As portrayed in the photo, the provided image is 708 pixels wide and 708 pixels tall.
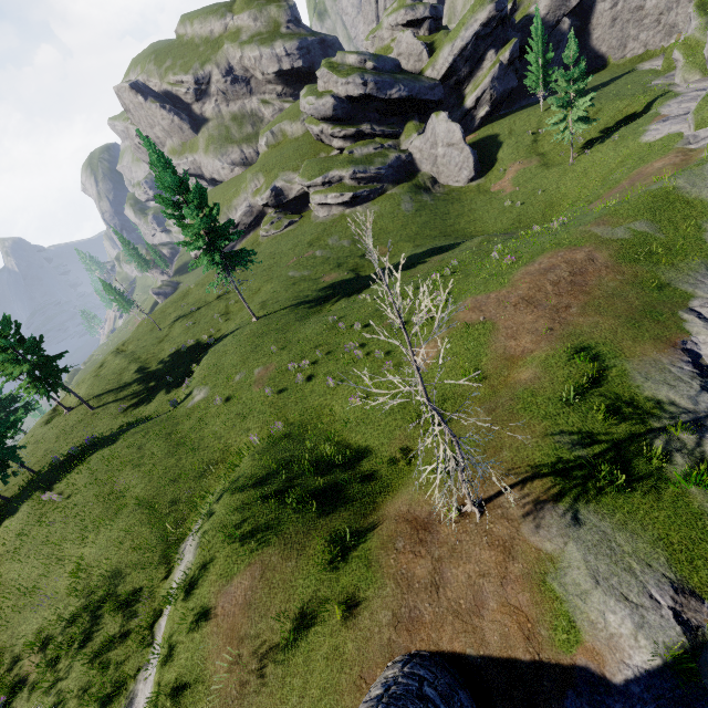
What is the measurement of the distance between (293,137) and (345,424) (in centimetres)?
5649

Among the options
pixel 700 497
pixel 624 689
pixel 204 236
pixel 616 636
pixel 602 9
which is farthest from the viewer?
pixel 602 9

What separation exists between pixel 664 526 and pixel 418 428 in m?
8.13

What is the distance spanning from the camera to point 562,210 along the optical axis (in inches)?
1308

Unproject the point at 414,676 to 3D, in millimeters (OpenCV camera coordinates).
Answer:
(1251, 6690, 7344)

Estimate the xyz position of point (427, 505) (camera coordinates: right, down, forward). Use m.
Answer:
(2.34, 4.80, 11.25)

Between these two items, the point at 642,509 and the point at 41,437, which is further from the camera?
the point at 41,437

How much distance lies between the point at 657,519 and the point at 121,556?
20131mm

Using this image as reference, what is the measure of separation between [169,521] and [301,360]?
11261mm

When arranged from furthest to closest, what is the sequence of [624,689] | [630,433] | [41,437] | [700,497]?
[41,437] > [630,433] > [700,497] > [624,689]

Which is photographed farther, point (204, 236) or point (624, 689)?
point (204, 236)

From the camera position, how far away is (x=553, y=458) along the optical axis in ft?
35.1

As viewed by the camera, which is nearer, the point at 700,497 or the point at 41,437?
the point at 700,497

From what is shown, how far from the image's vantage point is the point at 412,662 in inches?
310

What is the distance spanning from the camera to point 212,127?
214 ft

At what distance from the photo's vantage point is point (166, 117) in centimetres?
6444

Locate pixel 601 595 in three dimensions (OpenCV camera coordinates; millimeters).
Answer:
(5541, 5417, 7934)

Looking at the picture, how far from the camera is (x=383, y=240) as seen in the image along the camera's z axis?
134 ft

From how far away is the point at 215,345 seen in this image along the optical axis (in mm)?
31156

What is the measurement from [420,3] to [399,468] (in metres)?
64.7

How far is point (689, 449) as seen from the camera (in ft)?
31.8

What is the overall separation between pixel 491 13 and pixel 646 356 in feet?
171

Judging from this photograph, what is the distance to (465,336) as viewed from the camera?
17406mm
